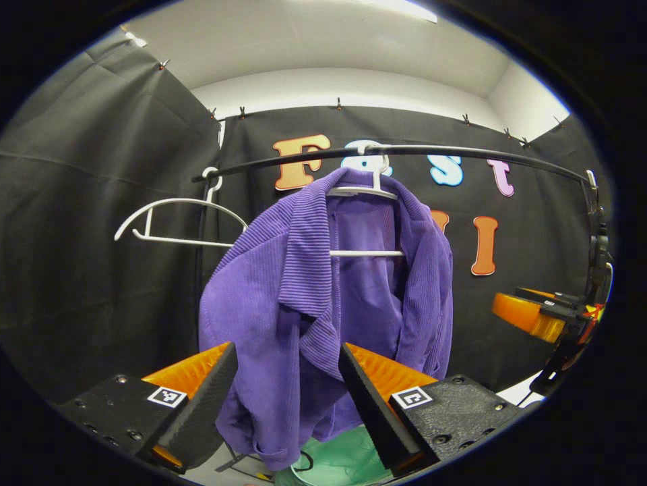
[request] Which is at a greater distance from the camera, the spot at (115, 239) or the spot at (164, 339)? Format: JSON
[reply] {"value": "spot at (164, 339)"}
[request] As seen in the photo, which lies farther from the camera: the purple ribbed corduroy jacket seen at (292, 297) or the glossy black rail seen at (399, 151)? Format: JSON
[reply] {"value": "glossy black rail"}
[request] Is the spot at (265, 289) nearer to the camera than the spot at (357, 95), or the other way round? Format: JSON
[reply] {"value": "spot at (265, 289)"}
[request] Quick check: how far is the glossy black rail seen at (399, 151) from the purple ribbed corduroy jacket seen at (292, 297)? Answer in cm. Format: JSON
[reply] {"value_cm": 28.8}
